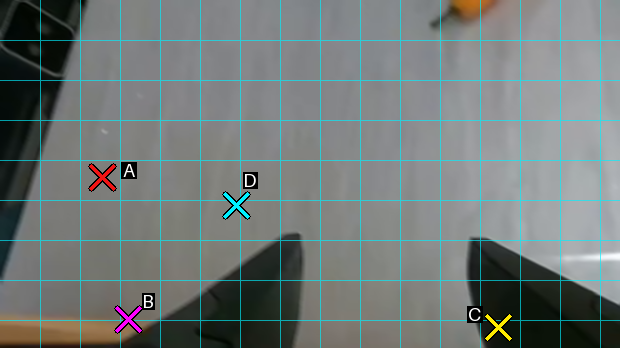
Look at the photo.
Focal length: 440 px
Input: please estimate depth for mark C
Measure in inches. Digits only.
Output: 3.4
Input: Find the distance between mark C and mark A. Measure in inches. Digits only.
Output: 10.0
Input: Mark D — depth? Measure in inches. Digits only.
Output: 8.9
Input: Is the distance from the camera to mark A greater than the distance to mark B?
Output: yes
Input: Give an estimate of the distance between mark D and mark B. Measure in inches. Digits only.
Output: 3.2
